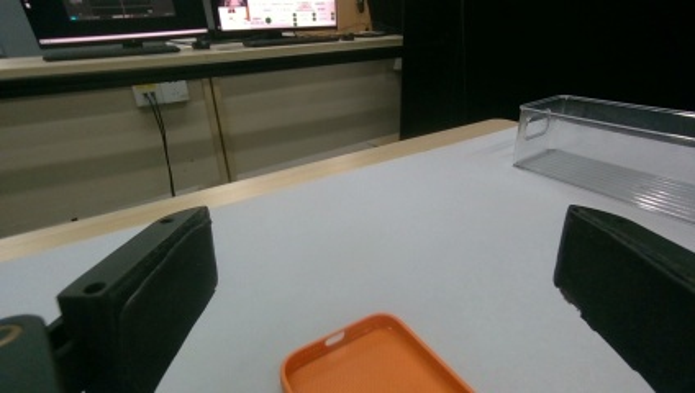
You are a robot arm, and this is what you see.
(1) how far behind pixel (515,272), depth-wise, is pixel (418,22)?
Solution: 1.05 m
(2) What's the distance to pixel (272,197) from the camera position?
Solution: 0.38 m
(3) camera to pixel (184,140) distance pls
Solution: 1.36 m
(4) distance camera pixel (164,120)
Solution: 1.29 m
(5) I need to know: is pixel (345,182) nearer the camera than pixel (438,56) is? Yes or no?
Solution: yes
